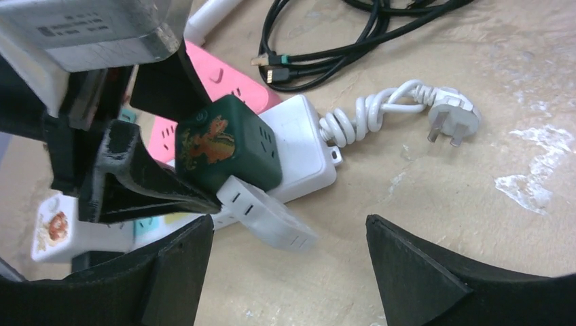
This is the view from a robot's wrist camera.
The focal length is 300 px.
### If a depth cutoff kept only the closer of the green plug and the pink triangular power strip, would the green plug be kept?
yes

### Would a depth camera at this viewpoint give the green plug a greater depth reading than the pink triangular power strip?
no

